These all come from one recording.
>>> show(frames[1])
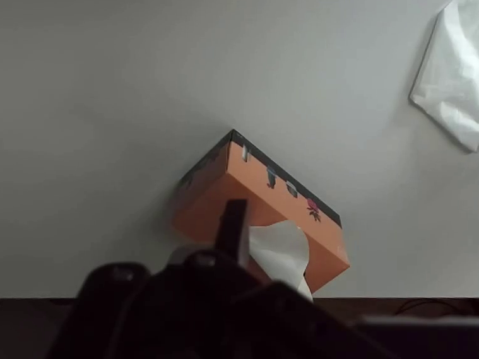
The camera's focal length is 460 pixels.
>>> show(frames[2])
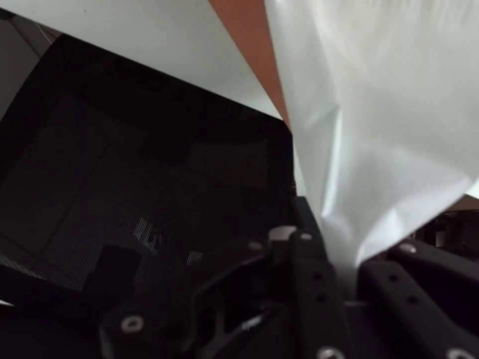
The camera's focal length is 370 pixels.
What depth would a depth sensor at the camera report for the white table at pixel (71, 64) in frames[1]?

Roughly 628mm

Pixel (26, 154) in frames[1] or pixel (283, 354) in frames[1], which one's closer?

Pixel (283, 354) in frames[1]

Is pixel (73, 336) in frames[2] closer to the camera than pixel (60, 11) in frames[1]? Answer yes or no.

Yes

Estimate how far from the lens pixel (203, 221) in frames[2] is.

Roughly 578mm

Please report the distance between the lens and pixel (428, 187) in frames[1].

Roughly 723mm

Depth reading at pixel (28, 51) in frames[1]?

Roughly 620mm

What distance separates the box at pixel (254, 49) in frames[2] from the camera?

Roughly 244mm

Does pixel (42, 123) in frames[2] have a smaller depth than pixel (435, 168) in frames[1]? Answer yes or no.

Yes

